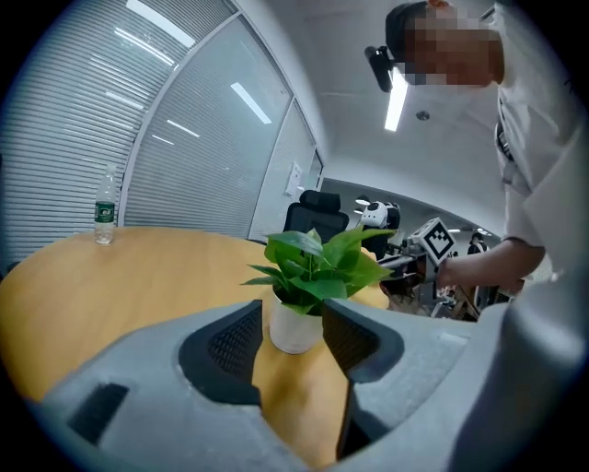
### distance from camera to the small white pot, in metres?
~0.166 meters

